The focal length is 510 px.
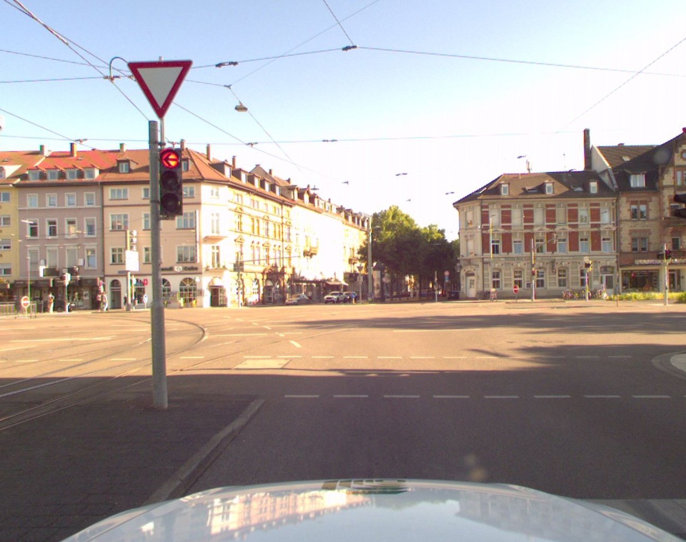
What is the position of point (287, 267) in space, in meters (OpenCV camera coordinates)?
(-8.04, -0.51, 74.75)

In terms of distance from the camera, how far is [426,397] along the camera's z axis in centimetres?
690

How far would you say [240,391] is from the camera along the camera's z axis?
7295 millimetres

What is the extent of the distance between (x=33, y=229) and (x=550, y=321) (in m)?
62.3

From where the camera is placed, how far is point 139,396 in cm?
697

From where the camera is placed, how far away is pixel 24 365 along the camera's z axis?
405 inches

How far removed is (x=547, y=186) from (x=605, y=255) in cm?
997

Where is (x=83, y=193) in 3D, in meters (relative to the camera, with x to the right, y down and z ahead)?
(-29.47, -8.64, 59.49)

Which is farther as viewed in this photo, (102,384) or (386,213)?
(386,213)

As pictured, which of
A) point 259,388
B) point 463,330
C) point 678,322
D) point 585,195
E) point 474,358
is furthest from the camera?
point 585,195

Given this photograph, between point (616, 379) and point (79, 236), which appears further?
point (79, 236)

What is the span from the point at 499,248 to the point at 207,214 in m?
33.3

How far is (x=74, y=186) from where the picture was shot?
195 ft

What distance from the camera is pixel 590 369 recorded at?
8937 mm

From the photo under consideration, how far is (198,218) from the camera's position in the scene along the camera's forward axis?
192 feet

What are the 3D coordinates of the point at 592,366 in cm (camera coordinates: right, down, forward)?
(463, 174, 928)

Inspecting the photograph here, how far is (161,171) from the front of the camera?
6503mm

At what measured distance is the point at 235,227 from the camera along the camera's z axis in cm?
6189

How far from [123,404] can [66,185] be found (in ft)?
200

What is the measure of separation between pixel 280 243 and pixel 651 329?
61118mm

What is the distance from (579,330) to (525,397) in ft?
33.9

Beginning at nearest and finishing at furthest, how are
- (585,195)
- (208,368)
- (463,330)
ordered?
(208,368)
(463,330)
(585,195)

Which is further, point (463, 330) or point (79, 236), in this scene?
point (79, 236)
